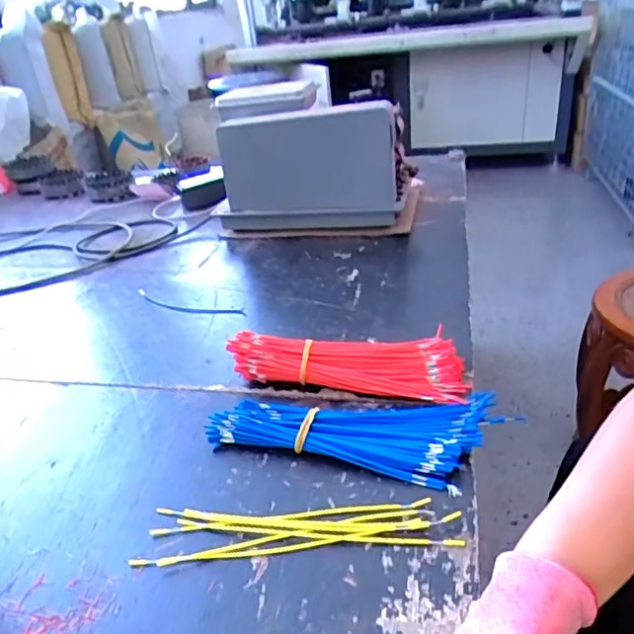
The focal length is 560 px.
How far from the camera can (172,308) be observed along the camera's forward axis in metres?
0.813

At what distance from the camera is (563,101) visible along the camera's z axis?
96.51 inches

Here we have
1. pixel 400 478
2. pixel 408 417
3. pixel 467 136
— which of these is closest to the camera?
pixel 400 478

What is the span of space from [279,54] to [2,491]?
248.2 centimetres

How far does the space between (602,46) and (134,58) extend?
198.1cm

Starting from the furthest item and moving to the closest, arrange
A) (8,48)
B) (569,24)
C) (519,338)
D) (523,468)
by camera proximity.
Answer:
(569,24) > (8,48) > (519,338) > (523,468)

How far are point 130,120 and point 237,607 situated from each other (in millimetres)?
2183

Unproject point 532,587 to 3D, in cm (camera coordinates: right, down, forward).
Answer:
(10.3, 12.9, 26.8)

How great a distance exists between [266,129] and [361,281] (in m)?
0.365

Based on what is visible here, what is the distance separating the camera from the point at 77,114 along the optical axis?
2.198 metres

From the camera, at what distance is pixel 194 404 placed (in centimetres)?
60.7

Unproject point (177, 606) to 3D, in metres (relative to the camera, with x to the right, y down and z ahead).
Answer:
(-0.102, 0.211, 0.408)

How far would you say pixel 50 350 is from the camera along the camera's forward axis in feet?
2.385

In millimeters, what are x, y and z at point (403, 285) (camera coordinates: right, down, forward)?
(123, -44, 796)

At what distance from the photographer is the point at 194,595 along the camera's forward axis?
41.5 centimetres

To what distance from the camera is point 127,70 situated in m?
2.502

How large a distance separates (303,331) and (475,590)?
380mm

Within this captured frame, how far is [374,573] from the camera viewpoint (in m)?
0.409

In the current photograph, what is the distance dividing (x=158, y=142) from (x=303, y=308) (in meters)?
1.962

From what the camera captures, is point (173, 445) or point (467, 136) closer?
point (173, 445)

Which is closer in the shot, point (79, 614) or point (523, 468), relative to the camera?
point (79, 614)

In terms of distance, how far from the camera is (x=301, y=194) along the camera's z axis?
120.1cm

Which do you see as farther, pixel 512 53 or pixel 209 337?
pixel 512 53
